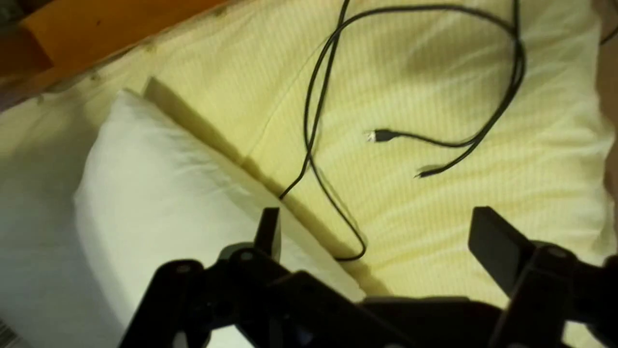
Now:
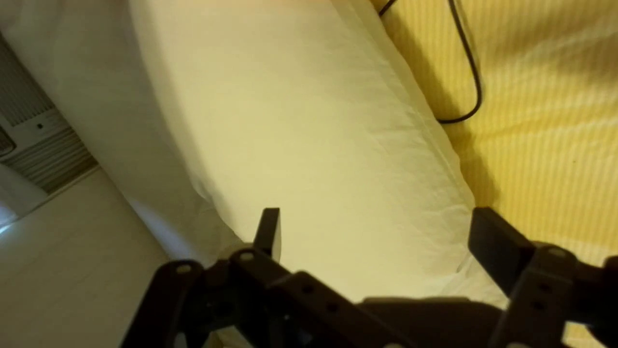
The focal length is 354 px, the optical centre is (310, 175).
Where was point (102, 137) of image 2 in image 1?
[25, 312]
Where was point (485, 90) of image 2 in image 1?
[366, 239]
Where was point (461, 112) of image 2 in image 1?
[356, 252]
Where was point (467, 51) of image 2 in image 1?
[346, 215]
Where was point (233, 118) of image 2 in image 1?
hidden
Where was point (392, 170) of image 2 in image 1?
hidden
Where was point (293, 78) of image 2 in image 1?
hidden
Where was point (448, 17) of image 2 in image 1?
[327, 196]
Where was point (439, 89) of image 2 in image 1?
[335, 239]
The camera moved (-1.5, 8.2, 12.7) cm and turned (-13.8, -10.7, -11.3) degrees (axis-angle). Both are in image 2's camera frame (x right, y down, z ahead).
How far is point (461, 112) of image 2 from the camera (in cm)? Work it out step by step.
Match in image 1: (356, 252)
Lens distortion: small
Corrected for the turn = (356, 252) rotated by (13.8, 10.7, 11.3) degrees = (415, 181)
Parallax in y = 181 - 112 = 69 px
Pixels from centre = 181 - 175 = 6 px
Depth = (focal length × move down - pixels from centre × move ahead) / parallax = (354 × 8.2 - 6 × 12.7) / 69 = (2902.8 - 76.2) / 69 = 2826.6 / 69 = 41.0 cm
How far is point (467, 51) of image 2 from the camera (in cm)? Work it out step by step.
Match in image 1: (346, 215)
Lens distortion: small
Corrected for the turn = (346, 215) rotated by (13.8, 10.7, 11.3) degrees = (414, 143)
Parallax in y = 143 - 51 = 92 px
Pixels from centre = 143 - 175 = -32 px
Depth = (focal length × move down - pixels from centre × move ahead) / parallax = (354 × 8.2 - (-32) × 12.7) / 92 = (2902.8 - (-406.4)) / 92 = 3309.2 / 92 = 36.0 cm
